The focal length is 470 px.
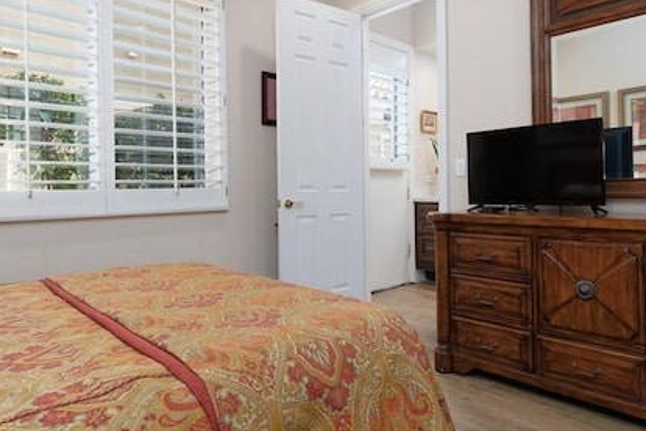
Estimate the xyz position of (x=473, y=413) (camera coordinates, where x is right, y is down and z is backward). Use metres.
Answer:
(0.72, 0.93, -2.25)

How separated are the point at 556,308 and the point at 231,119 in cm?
249

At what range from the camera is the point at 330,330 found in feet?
4.01

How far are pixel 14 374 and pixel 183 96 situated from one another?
2565 mm

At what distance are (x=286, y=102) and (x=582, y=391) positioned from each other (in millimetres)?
2506

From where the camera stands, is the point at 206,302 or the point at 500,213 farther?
the point at 500,213

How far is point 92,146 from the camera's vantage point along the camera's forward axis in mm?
2845

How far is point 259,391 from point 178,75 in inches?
107

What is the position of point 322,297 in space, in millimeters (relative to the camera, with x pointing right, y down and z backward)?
(1, 261, -1526)

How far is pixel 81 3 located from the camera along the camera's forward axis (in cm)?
277

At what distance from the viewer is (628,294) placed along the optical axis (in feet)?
6.56

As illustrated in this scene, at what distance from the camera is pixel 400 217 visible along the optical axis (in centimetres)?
519

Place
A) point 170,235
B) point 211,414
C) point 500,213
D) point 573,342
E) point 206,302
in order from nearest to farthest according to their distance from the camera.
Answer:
point 211,414 < point 206,302 < point 573,342 < point 500,213 < point 170,235

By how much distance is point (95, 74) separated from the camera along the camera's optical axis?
2.83 meters

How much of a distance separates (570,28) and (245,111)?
7.42 ft

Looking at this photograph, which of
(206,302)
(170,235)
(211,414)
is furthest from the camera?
(170,235)

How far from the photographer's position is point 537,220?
2259 mm

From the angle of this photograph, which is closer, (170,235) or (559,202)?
(559,202)

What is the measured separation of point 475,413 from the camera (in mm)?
2248

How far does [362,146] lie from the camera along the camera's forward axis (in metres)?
3.91

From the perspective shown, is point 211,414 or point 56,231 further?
point 56,231

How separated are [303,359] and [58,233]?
223cm

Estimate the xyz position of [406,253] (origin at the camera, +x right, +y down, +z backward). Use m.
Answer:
(0.96, 0.42, -5.29)
